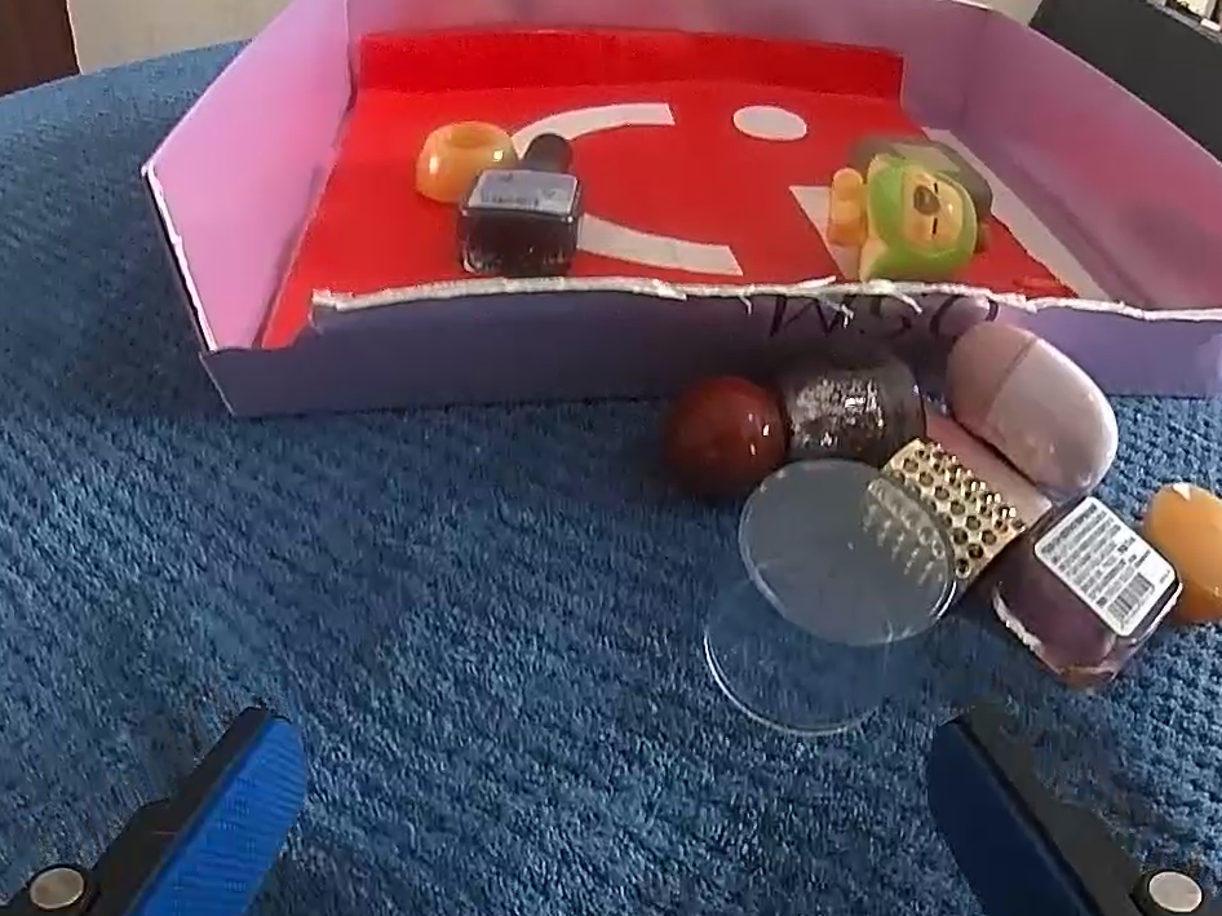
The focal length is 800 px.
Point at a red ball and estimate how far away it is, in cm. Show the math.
Pixel: (729, 436)
Edge pixels: (672, 478), (774, 392)
Apparent size = √((774 - 672)² + (478 - 392)²) = 133 px
True size ≈ 2.8 cm
Depth = focal length · true size / apparent size = 800 · 2.8 / 133 = 16.8 cm
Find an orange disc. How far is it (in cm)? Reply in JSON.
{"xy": [1203, 552], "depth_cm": 15.2}
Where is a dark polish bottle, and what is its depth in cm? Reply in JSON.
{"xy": [522, 216], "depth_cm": 20.9}
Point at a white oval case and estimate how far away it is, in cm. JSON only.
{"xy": [1032, 423], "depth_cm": 15.0}
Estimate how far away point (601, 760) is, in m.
0.133
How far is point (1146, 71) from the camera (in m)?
0.997
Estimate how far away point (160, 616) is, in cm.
14.3
